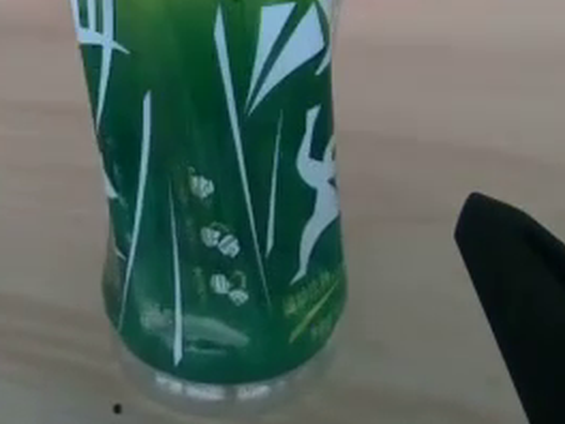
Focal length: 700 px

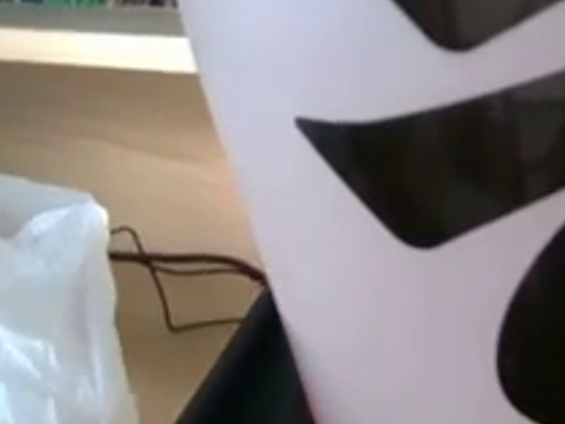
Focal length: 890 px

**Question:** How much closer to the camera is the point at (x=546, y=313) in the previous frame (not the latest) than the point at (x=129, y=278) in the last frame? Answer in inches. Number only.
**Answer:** 20.7

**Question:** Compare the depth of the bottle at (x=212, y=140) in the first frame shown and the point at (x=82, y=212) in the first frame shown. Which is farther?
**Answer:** point at (x=82, y=212) in the first frame shown

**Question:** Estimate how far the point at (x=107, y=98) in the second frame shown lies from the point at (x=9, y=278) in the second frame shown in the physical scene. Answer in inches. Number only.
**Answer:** 10.7

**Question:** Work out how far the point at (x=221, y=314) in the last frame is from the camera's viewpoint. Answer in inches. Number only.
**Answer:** 22.8

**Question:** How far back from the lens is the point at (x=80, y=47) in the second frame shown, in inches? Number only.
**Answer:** 20.5

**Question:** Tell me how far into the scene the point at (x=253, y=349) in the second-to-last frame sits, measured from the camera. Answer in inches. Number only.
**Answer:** 7.2

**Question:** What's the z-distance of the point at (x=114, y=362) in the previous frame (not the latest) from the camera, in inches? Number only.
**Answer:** 8.4

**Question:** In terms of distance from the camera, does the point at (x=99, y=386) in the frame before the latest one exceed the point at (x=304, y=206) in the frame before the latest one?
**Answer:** Yes

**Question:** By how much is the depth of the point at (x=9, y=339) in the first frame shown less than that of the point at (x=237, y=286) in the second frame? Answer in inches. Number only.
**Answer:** 15.3

